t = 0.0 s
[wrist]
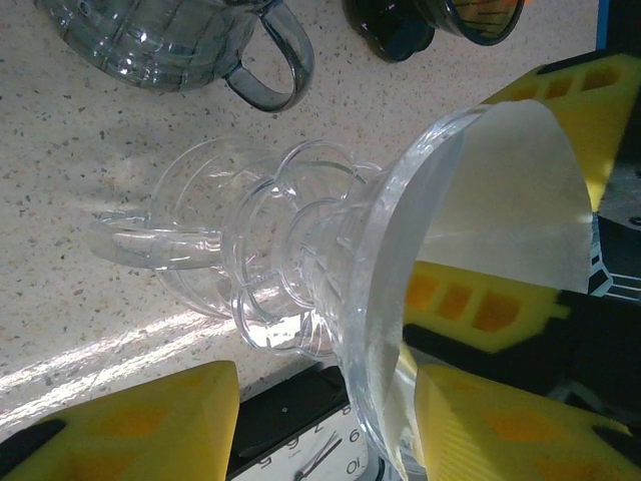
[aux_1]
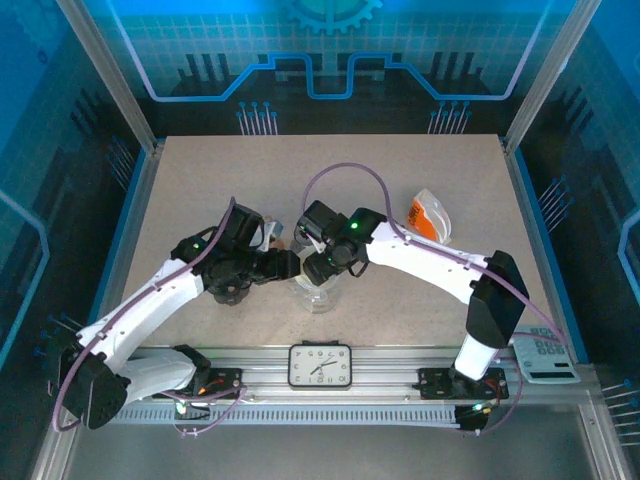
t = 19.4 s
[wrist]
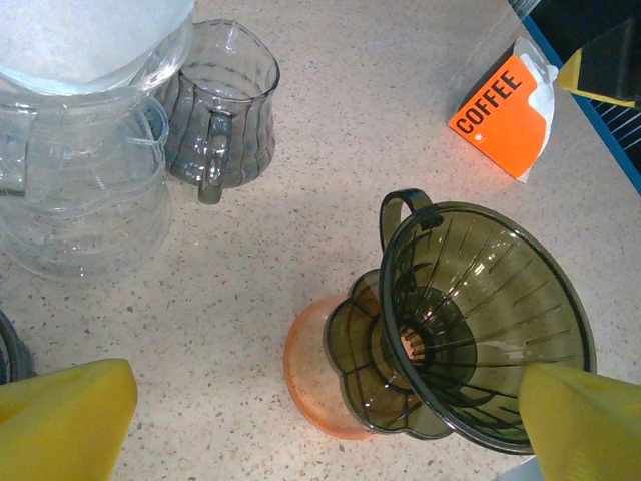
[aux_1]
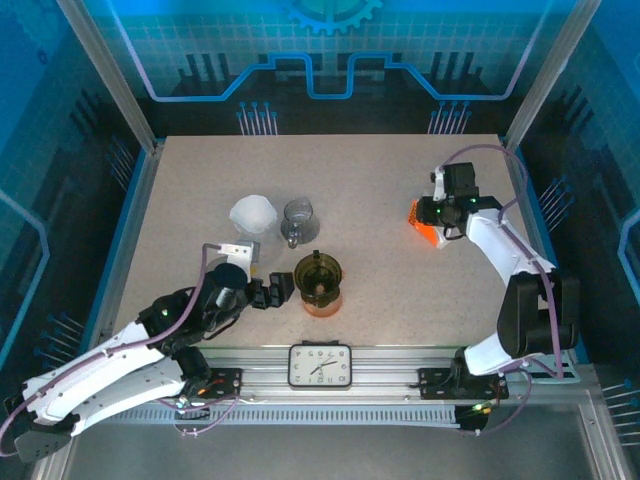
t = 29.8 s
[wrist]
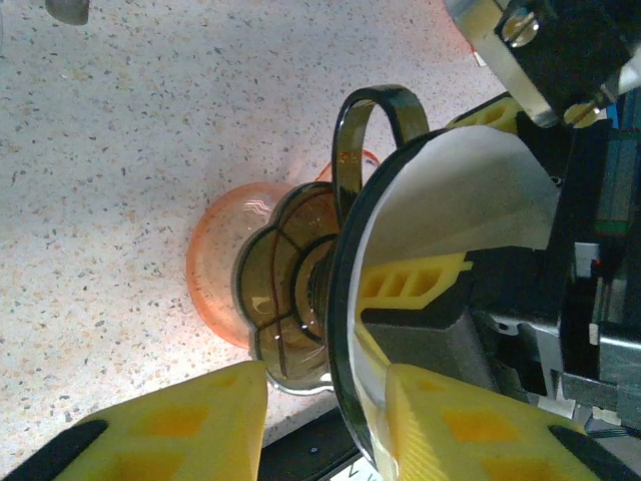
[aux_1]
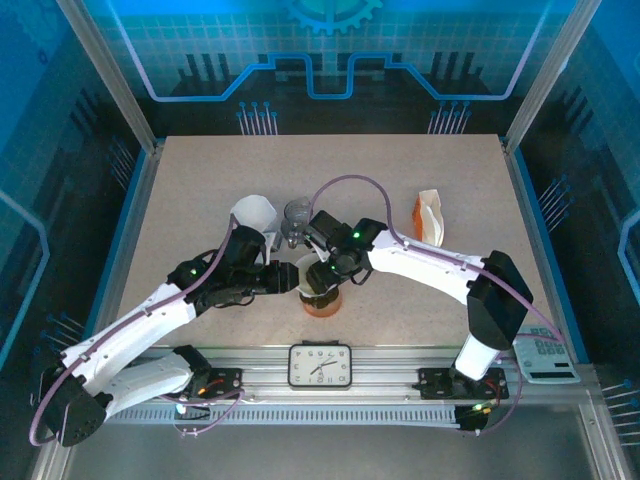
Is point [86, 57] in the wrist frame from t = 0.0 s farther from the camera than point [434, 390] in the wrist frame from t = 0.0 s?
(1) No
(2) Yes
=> (2) Yes
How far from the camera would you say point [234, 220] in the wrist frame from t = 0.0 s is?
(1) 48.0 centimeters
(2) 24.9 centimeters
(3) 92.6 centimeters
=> (2) 24.9 centimeters
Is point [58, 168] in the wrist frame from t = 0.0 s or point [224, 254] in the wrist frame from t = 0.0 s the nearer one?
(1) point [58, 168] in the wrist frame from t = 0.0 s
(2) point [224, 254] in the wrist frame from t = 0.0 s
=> (1) point [58, 168] in the wrist frame from t = 0.0 s
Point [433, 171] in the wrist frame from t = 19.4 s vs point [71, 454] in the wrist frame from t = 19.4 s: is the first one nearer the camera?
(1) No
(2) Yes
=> (1) No
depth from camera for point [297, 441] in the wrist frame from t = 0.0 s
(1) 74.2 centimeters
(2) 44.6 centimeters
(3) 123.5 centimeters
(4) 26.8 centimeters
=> (4) 26.8 centimeters
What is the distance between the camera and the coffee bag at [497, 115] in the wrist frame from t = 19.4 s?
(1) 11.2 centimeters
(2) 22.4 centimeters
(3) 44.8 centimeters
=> (3) 44.8 centimeters
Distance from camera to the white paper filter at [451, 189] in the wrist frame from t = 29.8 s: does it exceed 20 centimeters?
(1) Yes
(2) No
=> (2) No
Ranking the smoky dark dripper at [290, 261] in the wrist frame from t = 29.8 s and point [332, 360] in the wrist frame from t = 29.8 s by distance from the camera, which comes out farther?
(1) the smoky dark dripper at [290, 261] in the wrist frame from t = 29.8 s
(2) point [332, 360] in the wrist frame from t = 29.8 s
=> (1) the smoky dark dripper at [290, 261] in the wrist frame from t = 29.8 s
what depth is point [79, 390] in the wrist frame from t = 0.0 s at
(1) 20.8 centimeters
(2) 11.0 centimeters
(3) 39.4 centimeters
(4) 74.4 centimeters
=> (1) 20.8 centimeters
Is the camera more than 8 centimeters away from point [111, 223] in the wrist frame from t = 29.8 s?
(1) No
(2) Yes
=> (2) Yes
